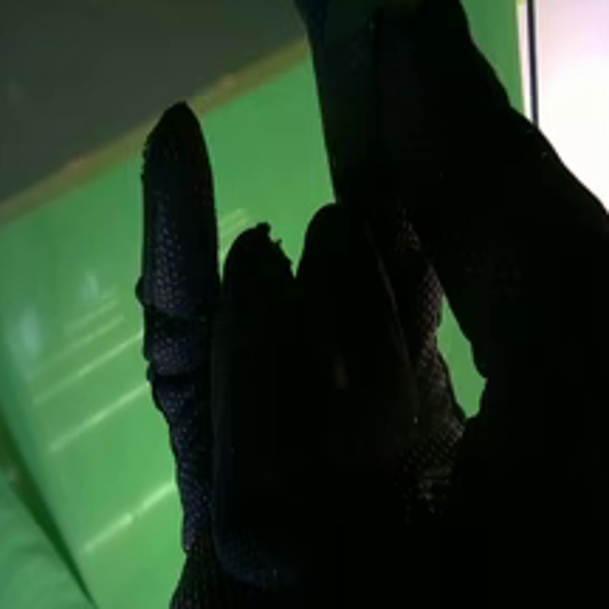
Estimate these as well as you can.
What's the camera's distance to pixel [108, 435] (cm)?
Estimated at 82.4 centimetres.

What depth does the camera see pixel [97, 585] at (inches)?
Depth: 34.8 inches.

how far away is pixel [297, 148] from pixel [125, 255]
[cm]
Approximately 44.9 centimetres.

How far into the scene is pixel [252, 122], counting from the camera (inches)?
I'd say 31.6 inches.

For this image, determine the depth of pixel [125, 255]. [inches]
Somewhere near 30.1 inches.

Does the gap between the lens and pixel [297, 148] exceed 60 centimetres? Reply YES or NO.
YES.

